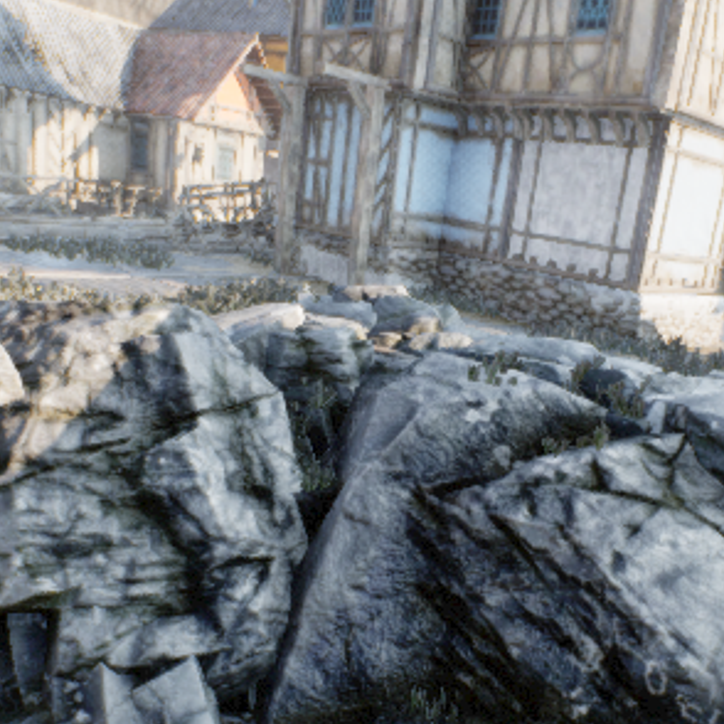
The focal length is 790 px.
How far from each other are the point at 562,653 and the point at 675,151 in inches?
356

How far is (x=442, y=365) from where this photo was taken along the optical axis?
944 cm

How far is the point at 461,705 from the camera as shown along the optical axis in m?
8.24

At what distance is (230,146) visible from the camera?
29.1m

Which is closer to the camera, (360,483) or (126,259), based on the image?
(360,483)

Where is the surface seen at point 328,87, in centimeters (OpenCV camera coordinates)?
(-57, -565, 1689)

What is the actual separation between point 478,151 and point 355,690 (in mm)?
11235

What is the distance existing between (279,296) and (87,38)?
66.7 ft

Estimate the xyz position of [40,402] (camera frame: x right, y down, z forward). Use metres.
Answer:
(-3.21, 0.44, 8.54)

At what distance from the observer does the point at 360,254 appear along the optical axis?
15947mm

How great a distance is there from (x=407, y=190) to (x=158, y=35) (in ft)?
58.1

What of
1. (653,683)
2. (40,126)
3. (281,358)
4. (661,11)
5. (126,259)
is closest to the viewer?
(653,683)

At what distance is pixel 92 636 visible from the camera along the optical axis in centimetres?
774

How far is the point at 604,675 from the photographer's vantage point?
25.2 feet

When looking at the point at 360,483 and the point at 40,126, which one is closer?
the point at 360,483

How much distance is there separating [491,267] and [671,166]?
13.1ft

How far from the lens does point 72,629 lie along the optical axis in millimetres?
7717

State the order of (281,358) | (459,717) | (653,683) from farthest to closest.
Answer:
(281,358), (459,717), (653,683)

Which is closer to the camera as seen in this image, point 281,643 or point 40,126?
point 281,643

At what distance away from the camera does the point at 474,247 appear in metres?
16.2

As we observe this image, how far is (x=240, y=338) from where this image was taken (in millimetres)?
10210

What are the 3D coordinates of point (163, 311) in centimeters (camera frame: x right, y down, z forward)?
(-222, -56, 955)

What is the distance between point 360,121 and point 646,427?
10017mm
